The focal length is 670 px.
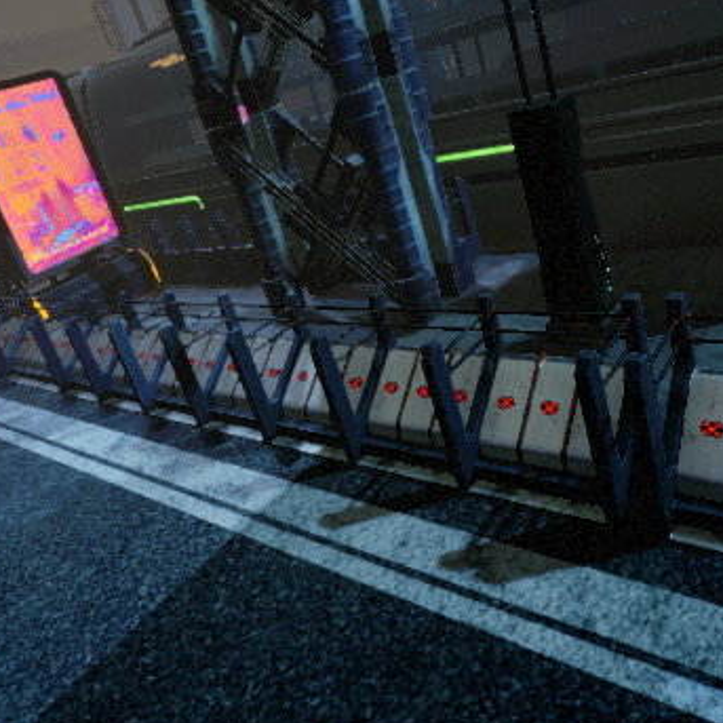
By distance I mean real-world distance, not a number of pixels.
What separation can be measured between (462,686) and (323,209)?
6.03 m

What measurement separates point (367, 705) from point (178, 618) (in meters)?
1.79

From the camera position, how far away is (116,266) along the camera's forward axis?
543 inches

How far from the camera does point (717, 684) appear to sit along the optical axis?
3715mm

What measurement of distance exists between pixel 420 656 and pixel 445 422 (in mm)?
1636

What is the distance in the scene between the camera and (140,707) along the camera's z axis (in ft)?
15.3

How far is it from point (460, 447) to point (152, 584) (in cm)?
275

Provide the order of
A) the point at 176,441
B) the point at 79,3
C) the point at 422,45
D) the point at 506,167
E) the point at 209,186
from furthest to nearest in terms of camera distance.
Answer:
1. the point at 79,3
2. the point at 209,186
3. the point at 422,45
4. the point at 506,167
5. the point at 176,441

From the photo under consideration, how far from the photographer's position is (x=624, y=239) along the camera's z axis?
9.33 metres

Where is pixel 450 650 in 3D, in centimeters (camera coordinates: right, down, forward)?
(53, 172, 436)

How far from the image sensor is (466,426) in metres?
5.65

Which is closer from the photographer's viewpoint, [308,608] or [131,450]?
[308,608]

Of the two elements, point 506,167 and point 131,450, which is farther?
point 506,167

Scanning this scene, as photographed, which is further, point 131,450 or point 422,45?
point 422,45

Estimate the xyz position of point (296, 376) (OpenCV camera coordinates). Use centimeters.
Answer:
(-70, 12, 724)

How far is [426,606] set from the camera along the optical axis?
15.4 feet

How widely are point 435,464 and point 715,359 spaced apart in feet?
8.95

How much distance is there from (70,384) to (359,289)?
4.68m

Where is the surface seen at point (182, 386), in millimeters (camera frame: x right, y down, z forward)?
(-2053, 250, 7741)

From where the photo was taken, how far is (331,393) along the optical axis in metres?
6.03

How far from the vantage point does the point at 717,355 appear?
624cm

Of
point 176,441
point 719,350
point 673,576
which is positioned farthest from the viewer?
point 176,441

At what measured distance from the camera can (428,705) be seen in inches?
161
